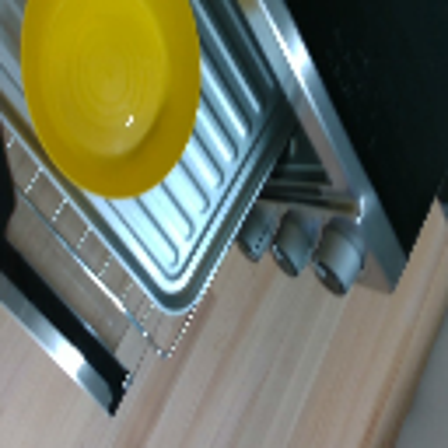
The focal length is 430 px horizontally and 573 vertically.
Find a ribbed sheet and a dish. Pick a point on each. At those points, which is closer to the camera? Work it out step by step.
Ribbed sheet: at (229, 166), depth ≈ 38.3 cm
Dish: at (110, 89), depth ≈ 34.0 cm
Compare the depths: 34.0 < 38.3
Closer to the camera: dish
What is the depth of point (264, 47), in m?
0.278
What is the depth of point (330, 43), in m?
0.286
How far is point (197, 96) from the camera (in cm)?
32.2
